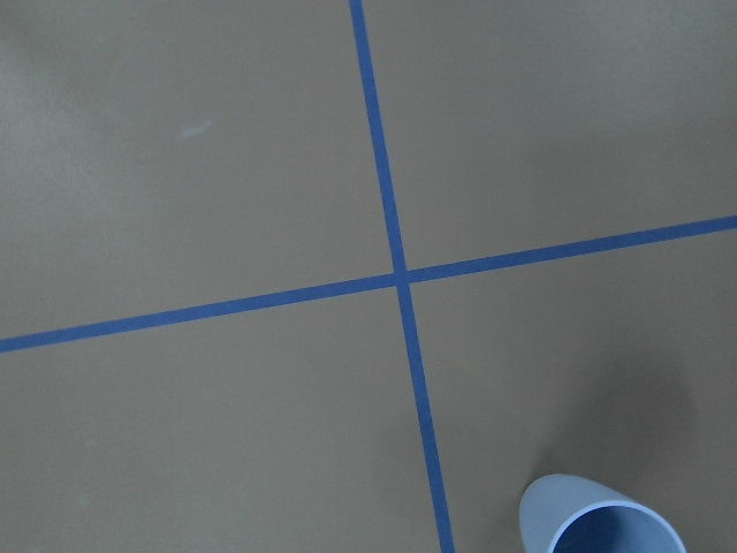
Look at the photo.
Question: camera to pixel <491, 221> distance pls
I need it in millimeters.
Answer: 411 millimeters

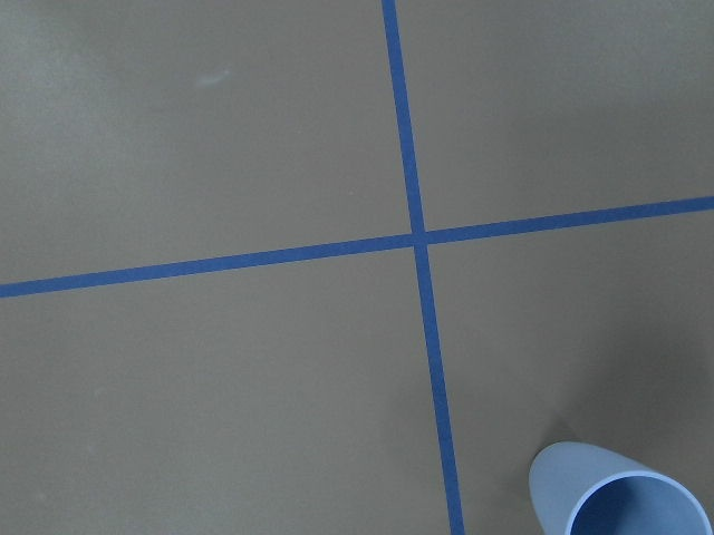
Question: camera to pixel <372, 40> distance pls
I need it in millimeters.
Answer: 396 millimeters

